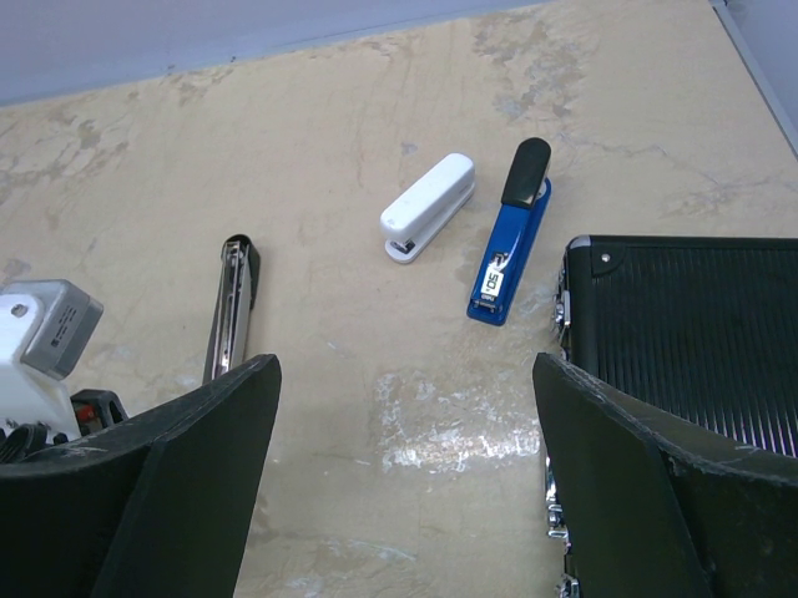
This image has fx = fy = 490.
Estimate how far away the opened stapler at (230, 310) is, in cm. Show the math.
True span ≈ 2.9 cm
Edges: (214, 308), (250, 313)
Span in the image = √((250 − 214)² + (313 − 308)²) = 36 px
Distance = focal length × true span ÷ span in the image = 490 × 2.9 ÷ 36 = 39.5 cm
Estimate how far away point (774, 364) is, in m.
0.30
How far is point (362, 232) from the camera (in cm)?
45.4
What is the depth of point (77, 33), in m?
0.57
